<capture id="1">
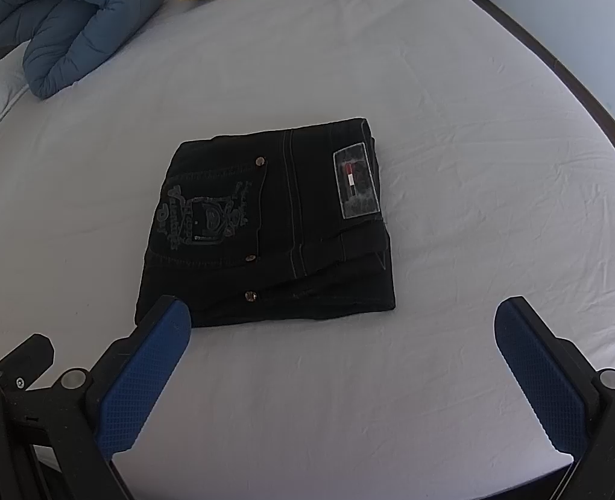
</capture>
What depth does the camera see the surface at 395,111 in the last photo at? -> 58.7cm
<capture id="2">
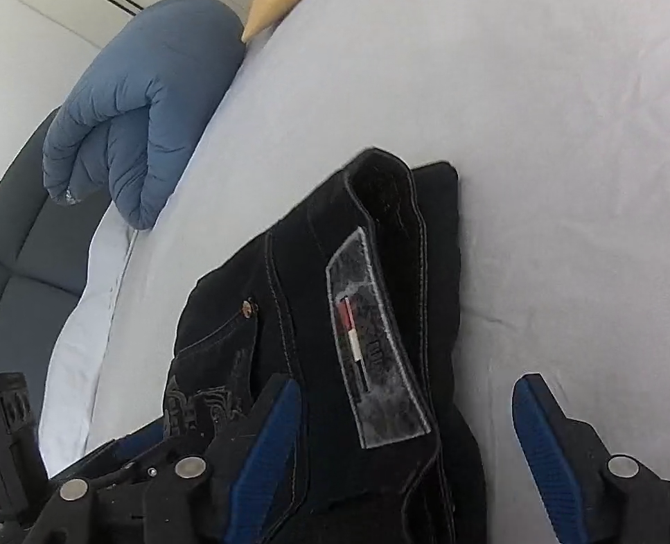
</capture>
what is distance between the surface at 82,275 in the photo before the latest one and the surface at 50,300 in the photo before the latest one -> 7.1cm
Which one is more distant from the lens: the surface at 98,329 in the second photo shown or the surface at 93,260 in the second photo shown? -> The surface at 93,260 in the second photo shown
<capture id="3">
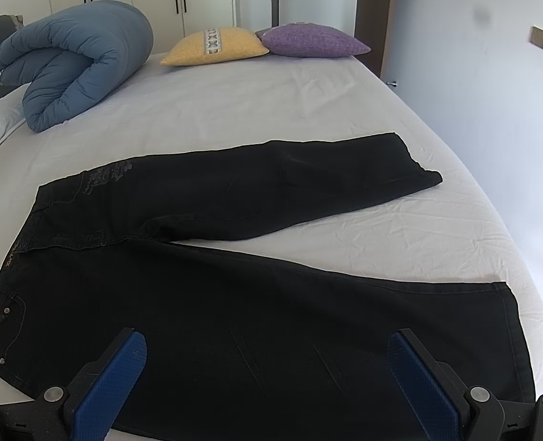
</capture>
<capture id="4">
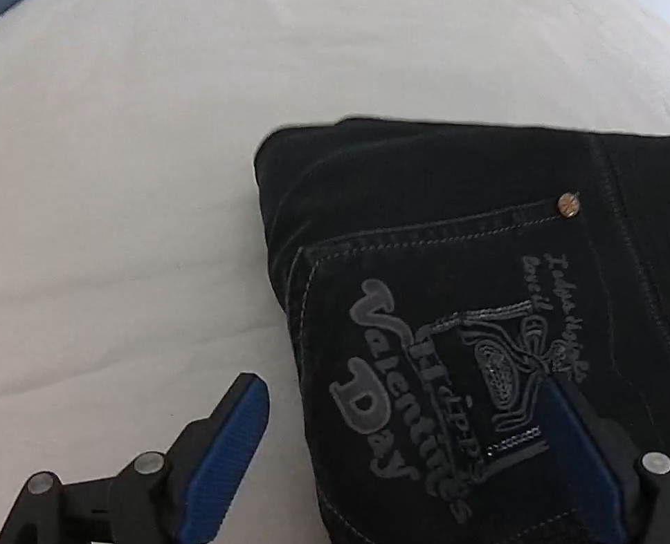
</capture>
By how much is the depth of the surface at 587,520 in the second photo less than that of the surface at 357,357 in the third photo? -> 21.0cm
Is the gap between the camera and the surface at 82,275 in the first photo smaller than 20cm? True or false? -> False
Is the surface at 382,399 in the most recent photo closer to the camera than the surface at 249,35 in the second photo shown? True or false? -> True
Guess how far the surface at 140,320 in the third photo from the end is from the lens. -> 87.6cm
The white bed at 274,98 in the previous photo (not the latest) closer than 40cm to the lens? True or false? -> False
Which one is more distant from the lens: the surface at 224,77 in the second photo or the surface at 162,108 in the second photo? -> The surface at 224,77 in the second photo
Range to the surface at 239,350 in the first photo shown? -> 40.0cm
